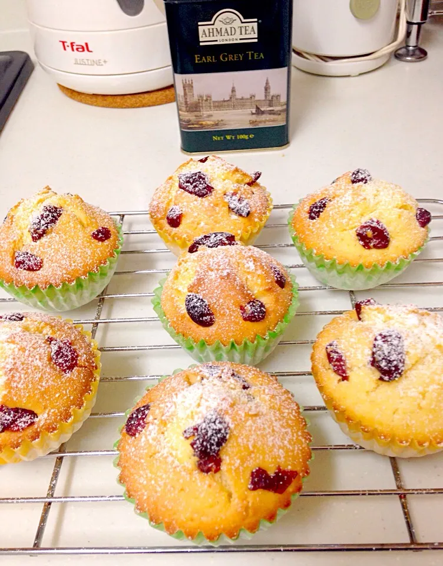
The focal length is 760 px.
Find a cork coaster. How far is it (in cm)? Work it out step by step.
Location: (123, 98)
Opposite edges: (60, 90), (175, 98)
Size in the image = √((175 - 60)² + (98 - 90)²) = 115 px
Real size ≈ 7.8 cm
Distance from the camera = focal length × real size / size in the image = 760 × 7.8 / 115 = 51.5 cm
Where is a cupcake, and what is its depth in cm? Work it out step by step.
Location: (214, 453)
Opposite edges: (122, 484), (304, 421)
Size in the image = √((304 - 122)² + (484 - 421)²) = 193 px
Real size ≈ 7.2 cm
Distance from the camera = focal length × real size / size in the image = 760 × 7.2 / 193 = 28.4 cm
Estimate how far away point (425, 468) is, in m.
0.303
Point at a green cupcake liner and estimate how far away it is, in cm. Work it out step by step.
Location: (201, 535)
Opposite edges: (114, 448), (264, 530)
Size in the image = √((264 - 114)² + (530 - 448)²) = 171 px
Real size ≈ 6.2 cm
Distance from the camera = focal length × real size / size in the image = 760 × 6.2 / 171 = 27.6 cm
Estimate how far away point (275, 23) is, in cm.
39.3
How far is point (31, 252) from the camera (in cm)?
36.2
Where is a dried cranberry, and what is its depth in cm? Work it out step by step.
Location: (208, 441)
Opposite edges: (205, 473), (211, 411)
Size in the image = √((211 - 205)² + (473 - 411)²) = 62 px
Real size ≈ 2.3 cm
Distance from the camera = focal length × real size / size in the image = 760 × 2.3 / 62 = 28.2 cm
